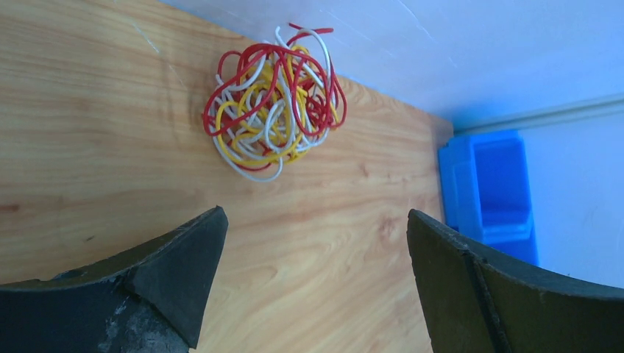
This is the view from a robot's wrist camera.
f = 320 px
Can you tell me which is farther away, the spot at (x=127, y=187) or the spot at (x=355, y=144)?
The spot at (x=355, y=144).
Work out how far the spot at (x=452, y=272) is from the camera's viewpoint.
Around 10.1 cm.
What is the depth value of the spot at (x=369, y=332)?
Around 28.2 cm.
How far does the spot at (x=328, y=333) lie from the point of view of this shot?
Around 23.6 cm.
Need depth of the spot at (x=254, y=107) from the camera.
Around 15.3 cm.
